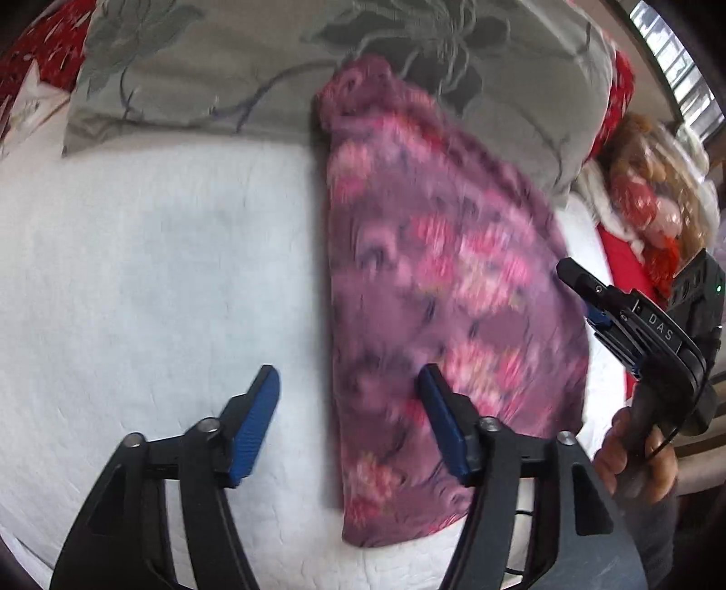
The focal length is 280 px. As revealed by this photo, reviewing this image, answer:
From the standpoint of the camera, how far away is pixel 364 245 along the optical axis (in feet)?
0.512

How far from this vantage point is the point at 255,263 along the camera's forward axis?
0.184m

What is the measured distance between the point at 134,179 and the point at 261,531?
29.6 centimetres

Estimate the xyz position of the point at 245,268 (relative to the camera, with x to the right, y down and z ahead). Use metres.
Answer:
(-0.075, -0.022, 0.181)

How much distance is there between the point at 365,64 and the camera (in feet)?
0.552

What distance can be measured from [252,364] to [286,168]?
0.163 m

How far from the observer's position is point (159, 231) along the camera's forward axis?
0.564 feet

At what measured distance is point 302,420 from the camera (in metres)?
0.158

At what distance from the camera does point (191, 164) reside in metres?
0.196

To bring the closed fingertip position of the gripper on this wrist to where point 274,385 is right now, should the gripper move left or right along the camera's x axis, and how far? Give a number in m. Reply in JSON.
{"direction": "left", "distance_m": 0.035}

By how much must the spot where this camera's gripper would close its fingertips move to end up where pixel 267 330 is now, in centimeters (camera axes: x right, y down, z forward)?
(-5.5, -1.6, 4.0)

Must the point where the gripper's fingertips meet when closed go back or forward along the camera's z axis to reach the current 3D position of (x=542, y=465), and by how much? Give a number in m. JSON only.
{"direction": "back", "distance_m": 0.072}

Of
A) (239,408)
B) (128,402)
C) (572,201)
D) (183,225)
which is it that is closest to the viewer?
(239,408)

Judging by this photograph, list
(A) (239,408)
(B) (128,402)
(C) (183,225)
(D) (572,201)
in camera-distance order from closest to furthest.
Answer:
1. (A) (239,408)
2. (B) (128,402)
3. (C) (183,225)
4. (D) (572,201)

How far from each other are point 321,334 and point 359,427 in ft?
0.221

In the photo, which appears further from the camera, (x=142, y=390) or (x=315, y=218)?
(x=315, y=218)

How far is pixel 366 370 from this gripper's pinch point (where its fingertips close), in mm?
10

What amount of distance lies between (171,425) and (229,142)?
23.7 centimetres

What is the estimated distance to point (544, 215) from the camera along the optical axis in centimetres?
22.1

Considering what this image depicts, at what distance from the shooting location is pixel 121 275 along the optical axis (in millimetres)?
152

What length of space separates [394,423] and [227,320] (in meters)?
0.118

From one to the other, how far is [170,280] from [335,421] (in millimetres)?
147

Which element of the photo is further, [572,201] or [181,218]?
[572,201]

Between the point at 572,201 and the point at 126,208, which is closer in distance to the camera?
the point at 126,208

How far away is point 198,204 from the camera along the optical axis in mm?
189

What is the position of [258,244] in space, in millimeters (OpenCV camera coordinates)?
(-69, -39, 189)

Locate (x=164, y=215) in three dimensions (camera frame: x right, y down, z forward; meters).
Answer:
(-0.151, -0.067, 0.177)
